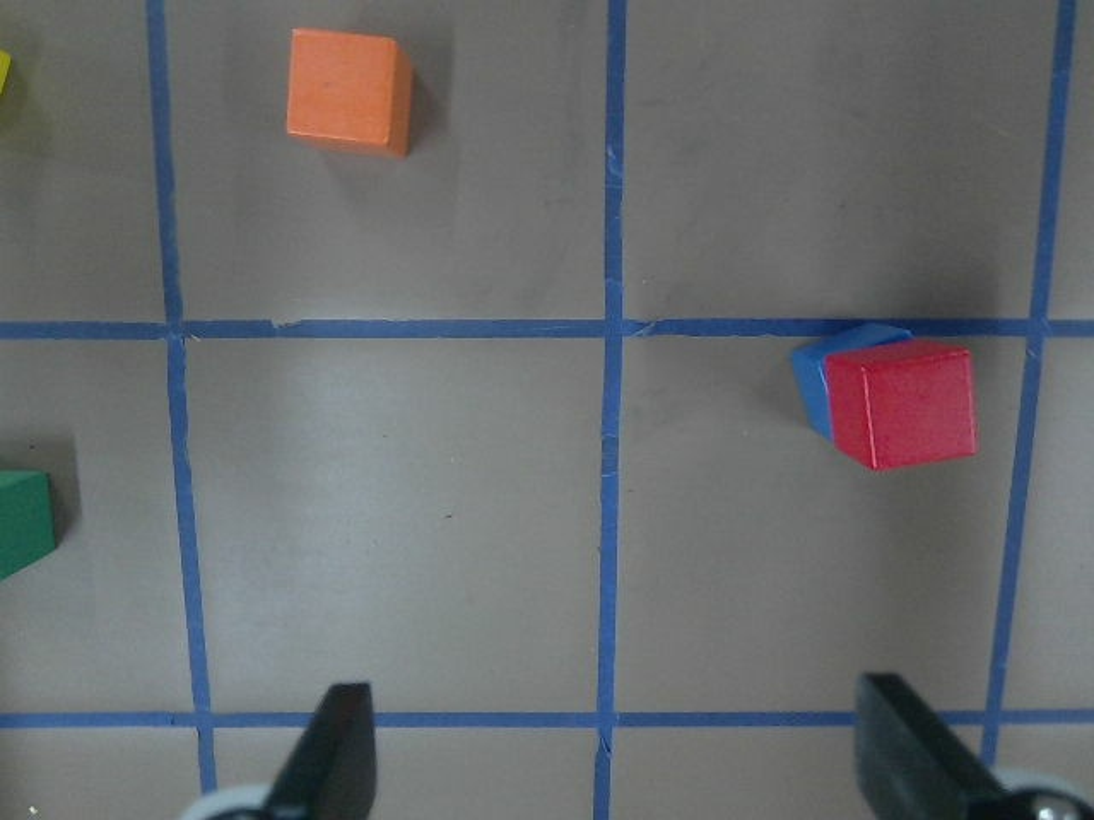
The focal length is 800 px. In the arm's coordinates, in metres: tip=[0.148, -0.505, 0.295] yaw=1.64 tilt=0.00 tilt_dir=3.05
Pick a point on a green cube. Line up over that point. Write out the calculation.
Green cube: at (28, 542)
Going straight down, the gripper lands at: (572, 454)
Error right in the picture ≈ -0.303 m
Error up in the picture ≈ -0.039 m
Picture right, in the arm's axes = (cos(yaw), sin(yaw)) = (cos(1.64), sin(1.64)) = (-0.069, 0.998)
Picture up, in the arm's axes = (-sin(yaw), cos(yaw)) = (-0.998, -0.069)
Move = error right * picture right + error up * picture up = -0.303 * (-0.069, 0.998) + (-0.039) * (-0.998, -0.069) = (0.060, -0.300) m
New position = tip + move = (0.148, -0.505) + (0.060, -0.300) = (0.208, -0.805) m
Distance to move = sqrt(0.060^2 + (-0.300)^2) = 0.306 m
Lined up already (within 0.02 m)? 0.306 >= 0.02, so no
